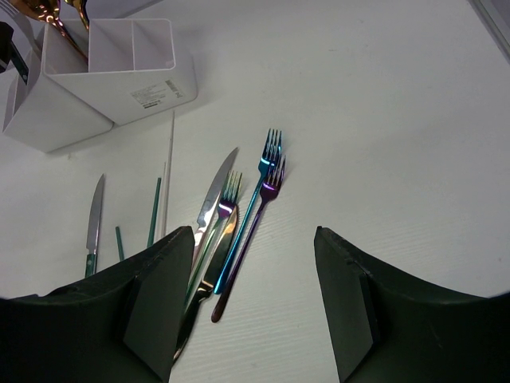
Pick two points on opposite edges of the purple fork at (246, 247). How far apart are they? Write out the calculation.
True size ~ 20.9 cm
Edge pixels: (219, 319), (283, 156)
Size in the image = sqrt((283 - 219)**2 + (319 - 156)**2) = 175 px
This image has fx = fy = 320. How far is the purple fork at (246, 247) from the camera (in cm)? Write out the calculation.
Depth = focal length * true size / size in the image = 320 * 20.9 / 175 = 38.2 cm
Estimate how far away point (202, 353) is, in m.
0.354
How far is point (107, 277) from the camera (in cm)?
8.5
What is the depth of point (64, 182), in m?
0.493
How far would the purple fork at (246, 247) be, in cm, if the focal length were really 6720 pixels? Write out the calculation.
Depth = focal length * true size / size in the image = 6720 * 20.9 / 175 = 802.6 cm
